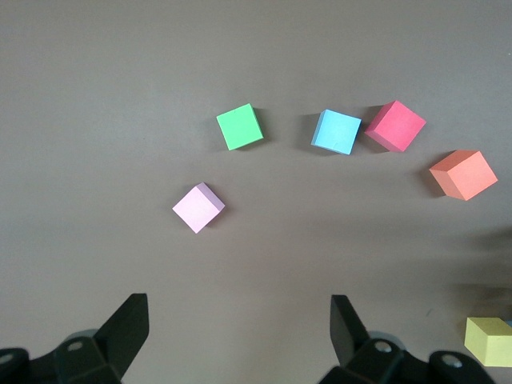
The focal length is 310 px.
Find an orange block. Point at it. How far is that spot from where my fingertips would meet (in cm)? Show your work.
Where the fingertips would meet: at (239, 312), depth ≈ 16.4 cm
Orange block: at (462, 174), depth ≈ 50.7 cm
Ahead = object depth - fingertip depth = 50.7 - 16.4 = 34.3 cm
Right of the fingertips ≈ 34.7 cm
Down from the fingertips ≈ -9.8 cm
Straight-line distance = √(ahead² + right² + down²) = √(34.3² + 34.7² + (-9.8)²) = 49.8 cm
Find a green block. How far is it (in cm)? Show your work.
Pixel: (238, 124)
Edge pixels: (233, 110), (246, 144)
Size in the image = √((246 - 233)² + (144 - 110)²) = 36 px
Actual size ≈ 6.0 cm
Distance = focal length × actual size / size in the image = 310 × 6.0 / 36 = 51.7 cm
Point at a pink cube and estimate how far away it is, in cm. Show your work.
Pixel: (395, 126)
Edge pixels: (381, 145), (408, 109)
Size in the image = √((408 - 381)² + (145 - 109)²) = 45 px
Actual size ≈ 7.1 cm
Distance = focal length × actual size / size in the image = 310 × 7.1 / 45 = 48.9 cm
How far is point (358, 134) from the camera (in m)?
0.565
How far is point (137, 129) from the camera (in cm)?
58.4
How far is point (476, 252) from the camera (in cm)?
58.8
